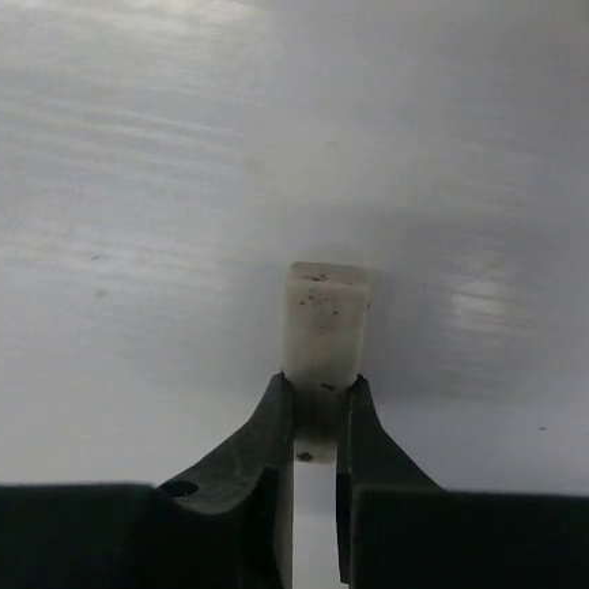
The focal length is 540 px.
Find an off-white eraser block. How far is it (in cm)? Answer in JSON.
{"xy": [325, 295], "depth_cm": 12.7}
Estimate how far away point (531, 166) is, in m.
0.122
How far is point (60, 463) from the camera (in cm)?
16.1
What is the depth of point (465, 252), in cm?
13.1
